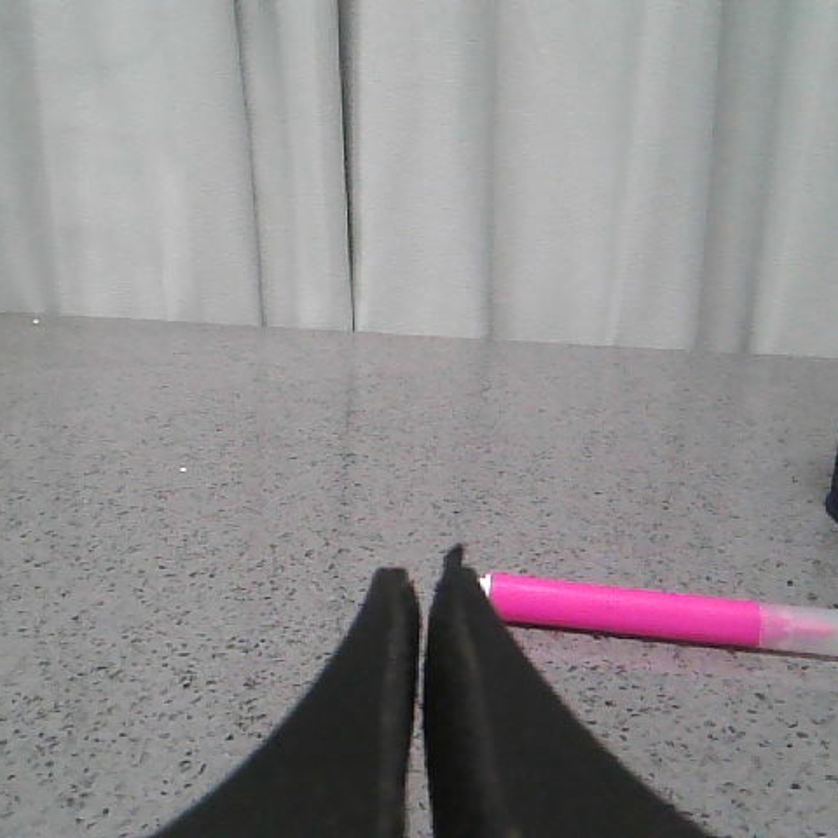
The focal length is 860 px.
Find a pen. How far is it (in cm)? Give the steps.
Location: (531, 601)
Opposite edges: (671, 640), (676, 595)
Apparent size = √((676 - 671)² + (640 - 595)²) = 45 px
Actual size ≈ 1.5 cm
Depth = focal length × actual size / apparent size = 860 × 1.5 / 45 = 28.7 cm
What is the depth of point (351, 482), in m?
0.415
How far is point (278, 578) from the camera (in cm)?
32.9
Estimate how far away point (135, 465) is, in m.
0.426
